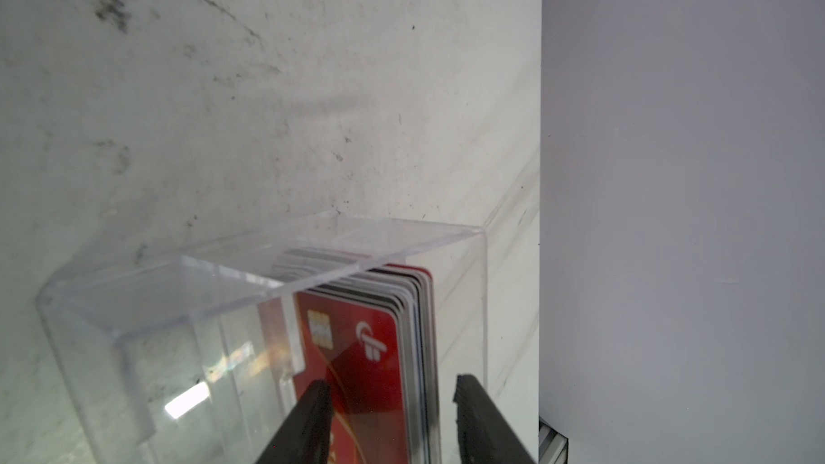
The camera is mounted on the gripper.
[request] left/right distance from the fingertips to the cards seen at (365, 354)
I need it in centimeters.
[reply] left 0.8
[request] How much distance separates the camera from the cards seen at (365, 354) (centimeters)? Just the number.
[reply] 9.3
